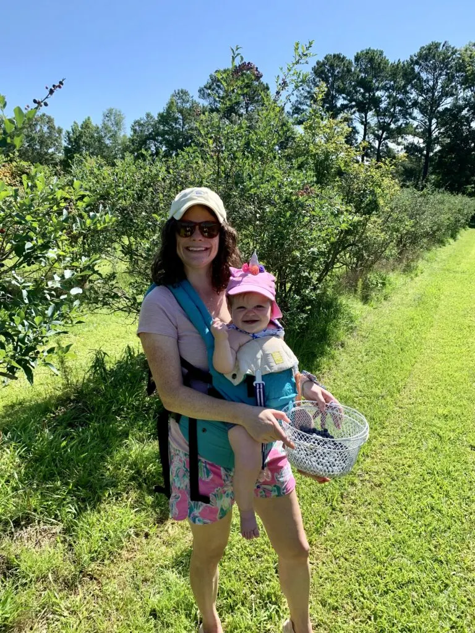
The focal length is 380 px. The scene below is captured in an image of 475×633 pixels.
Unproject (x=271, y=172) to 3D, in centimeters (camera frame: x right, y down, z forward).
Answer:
(37, -156, 407)

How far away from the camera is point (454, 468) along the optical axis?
3.37 m

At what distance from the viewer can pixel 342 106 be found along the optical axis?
49031 mm

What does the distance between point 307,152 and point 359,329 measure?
10.0 ft

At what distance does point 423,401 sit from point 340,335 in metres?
1.71

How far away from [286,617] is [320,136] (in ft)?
21.3

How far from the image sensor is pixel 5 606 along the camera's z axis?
6.67 ft

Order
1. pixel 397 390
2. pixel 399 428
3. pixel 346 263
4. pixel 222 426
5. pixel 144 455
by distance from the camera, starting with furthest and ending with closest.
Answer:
pixel 346 263
pixel 397 390
pixel 399 428
pixel 144 455
pixel 222 426

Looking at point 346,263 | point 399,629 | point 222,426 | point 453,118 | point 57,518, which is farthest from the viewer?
point 453,118

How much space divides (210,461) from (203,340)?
52 cm

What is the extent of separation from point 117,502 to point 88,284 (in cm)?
259

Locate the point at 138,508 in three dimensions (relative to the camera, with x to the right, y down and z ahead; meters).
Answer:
(-0.74, 1.44, 2.82)

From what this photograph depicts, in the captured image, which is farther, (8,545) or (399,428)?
(399,428)

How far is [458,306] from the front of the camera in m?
7.90

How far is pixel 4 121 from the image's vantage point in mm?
1581

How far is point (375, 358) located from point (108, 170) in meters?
4.30

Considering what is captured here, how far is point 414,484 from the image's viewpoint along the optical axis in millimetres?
3186

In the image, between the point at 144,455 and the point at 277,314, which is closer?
the point at 277,314

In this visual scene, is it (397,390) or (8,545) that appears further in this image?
(397,390)

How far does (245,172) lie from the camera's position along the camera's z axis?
13.0ft

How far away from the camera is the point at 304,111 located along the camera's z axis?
571 centimetres

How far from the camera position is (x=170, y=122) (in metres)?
46.5

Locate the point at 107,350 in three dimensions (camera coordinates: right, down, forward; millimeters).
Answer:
(-1959, 519, 5695)
